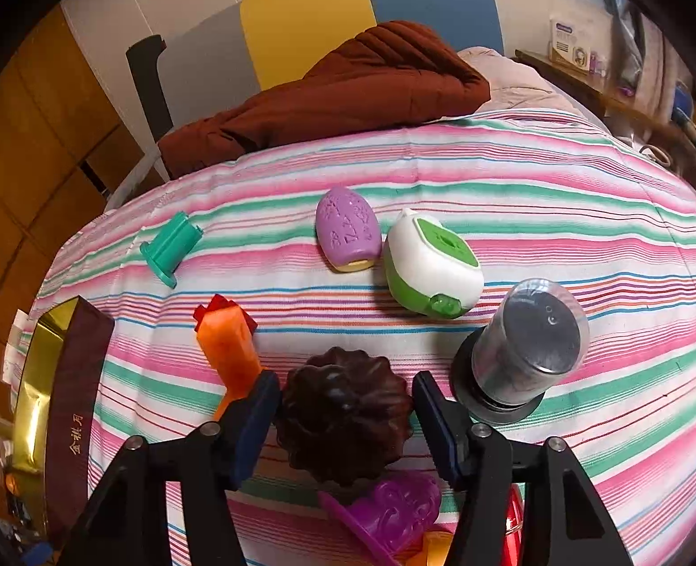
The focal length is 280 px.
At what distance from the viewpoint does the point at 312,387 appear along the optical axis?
3.54 inches

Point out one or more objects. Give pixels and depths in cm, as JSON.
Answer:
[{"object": "brown mould", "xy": [344, 426], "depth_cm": 8.4}, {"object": "purple cup", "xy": [391, 513], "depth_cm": 7.4}]

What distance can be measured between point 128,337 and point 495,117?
0.490 metres

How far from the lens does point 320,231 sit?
186 millimetres

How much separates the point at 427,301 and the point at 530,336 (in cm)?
5.3

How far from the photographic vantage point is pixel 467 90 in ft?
0.737

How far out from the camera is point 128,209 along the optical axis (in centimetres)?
37.5

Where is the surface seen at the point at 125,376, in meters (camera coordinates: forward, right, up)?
(0.174, -0.198, -0.079)

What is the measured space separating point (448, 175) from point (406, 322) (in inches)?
5.86

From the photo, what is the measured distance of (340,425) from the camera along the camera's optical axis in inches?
3.33

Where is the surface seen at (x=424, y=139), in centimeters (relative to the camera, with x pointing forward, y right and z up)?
(26.3, 8.3, 15.8)

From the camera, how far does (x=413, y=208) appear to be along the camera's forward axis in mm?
207

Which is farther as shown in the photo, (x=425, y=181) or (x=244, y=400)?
(x=425, y=181)

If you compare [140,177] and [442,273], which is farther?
[140,177]

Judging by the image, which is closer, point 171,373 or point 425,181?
point 171,373

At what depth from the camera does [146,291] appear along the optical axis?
0.735 feet

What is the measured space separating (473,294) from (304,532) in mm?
150

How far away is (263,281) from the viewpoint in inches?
7.60
